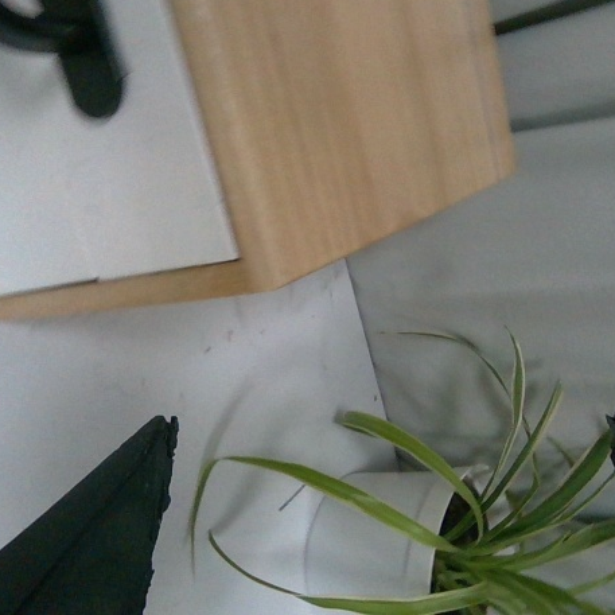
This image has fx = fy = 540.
Find the distance between the striped-leaf potted plant located at column 361, row 549 and the camera. I need it in centimeters. Round it.
43 cm
